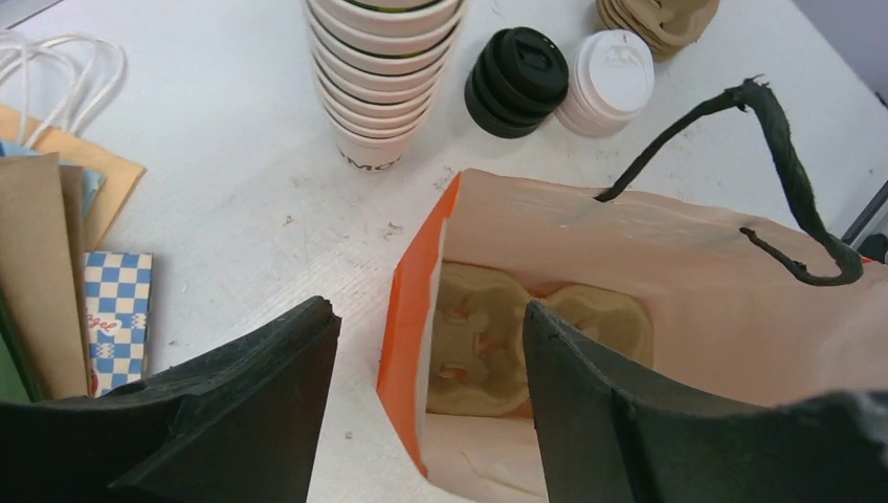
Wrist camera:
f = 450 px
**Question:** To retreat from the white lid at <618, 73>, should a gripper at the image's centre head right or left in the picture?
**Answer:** left

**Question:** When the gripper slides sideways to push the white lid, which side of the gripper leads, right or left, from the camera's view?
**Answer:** right

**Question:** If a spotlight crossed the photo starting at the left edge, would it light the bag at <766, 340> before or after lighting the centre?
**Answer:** after

